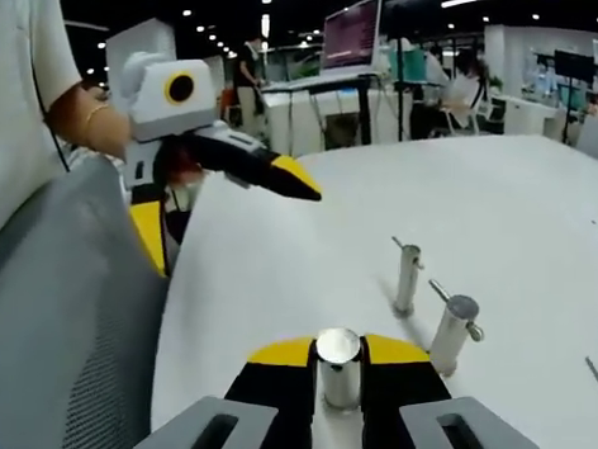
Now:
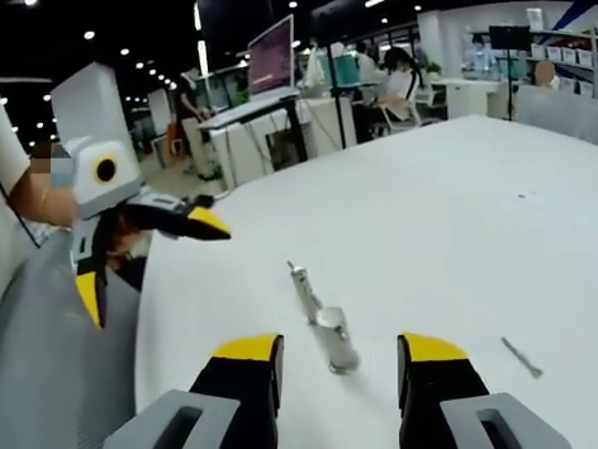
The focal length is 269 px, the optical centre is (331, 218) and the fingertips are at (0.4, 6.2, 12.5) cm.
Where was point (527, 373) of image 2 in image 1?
out of view
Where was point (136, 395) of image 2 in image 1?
[159, 365]
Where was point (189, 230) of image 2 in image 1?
[267, 179]
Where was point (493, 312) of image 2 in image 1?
[575, 331]
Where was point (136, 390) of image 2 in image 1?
[160, 358]
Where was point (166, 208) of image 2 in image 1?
[243, 148]
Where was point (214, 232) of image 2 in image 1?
[299, 188]
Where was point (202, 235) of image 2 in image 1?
[281, 189]
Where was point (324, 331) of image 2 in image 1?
[448, 323]
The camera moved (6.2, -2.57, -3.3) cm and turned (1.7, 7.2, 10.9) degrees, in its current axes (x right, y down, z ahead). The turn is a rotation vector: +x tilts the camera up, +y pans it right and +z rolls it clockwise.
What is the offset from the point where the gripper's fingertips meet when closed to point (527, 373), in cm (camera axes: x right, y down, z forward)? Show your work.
Same point in image 1: out of view, so can't triangulate
Depth by eye ≈ 14.3 cm
Right of the camera ≈ 15.5 cm
Down from the camera ≈ 12.3 cm
From the fingertips = (right, down, depth) - fingertips = (15.5, 12.3, 14.3) - (0.4, 6.2, 12.5) = (15.1, 6.1, 1.8) cm
Would the fingertips close on that exact spot? no
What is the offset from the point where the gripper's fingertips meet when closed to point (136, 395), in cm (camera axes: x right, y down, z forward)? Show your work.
Same point in image 1: (159, 365)
Lens distortion: too large to triangulate
Depth by eye ≈ 17.0 cm
Right of the camera ≈ -19.6 cm
Down from the camera ≈ 17.7 cm
From the fingertips = (right, down, depth) - fingertips = (-19.6, 17.7, 17.0) - (0.4, 6.2, 12.5) = (-20.0, 11.5, 4.5) cm
Would the fingertips close on that exact spot? no
